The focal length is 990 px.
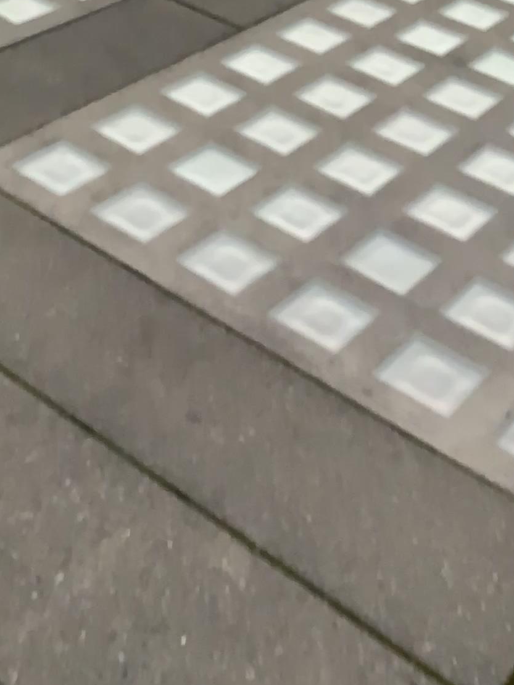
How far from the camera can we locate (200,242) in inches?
91.1

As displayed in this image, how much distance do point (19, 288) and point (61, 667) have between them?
902 millimetres

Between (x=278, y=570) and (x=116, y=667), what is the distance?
0.31m

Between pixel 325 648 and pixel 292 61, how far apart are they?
200cm

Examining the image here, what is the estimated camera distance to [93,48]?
2.98 metres

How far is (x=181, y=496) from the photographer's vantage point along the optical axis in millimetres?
1751

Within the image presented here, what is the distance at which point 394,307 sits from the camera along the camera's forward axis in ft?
7.19

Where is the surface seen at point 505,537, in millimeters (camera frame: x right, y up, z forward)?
(432, -341, 1741)

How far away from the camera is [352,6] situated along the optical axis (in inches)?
133

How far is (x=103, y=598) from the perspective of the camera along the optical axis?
5.19ft

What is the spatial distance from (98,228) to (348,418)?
79cm

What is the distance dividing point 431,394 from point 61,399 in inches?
28.6

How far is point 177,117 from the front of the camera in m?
2.73

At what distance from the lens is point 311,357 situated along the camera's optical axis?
202 cm

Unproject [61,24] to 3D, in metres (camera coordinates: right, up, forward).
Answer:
(-0.61, 0.99, 3.08)

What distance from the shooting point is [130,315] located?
2090 mm

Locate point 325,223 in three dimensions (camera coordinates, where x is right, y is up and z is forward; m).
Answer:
(0.16, 0.29, 2.40)

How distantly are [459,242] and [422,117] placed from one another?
1.96 feet
